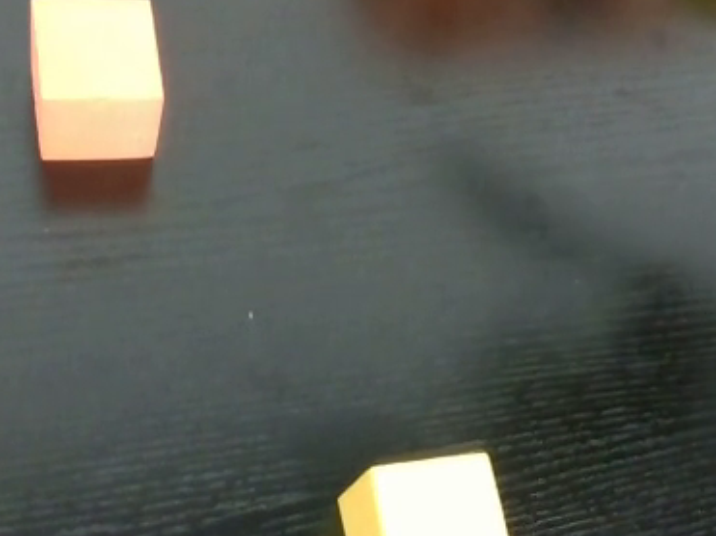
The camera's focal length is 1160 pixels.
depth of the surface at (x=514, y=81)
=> about 0.443 metres
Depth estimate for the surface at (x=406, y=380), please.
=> about 0.375 metres
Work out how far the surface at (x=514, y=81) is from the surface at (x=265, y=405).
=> about 0.166 metres
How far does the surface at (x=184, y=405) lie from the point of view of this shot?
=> about 0.354 metres
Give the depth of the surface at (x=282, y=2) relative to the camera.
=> about 0.435 metres
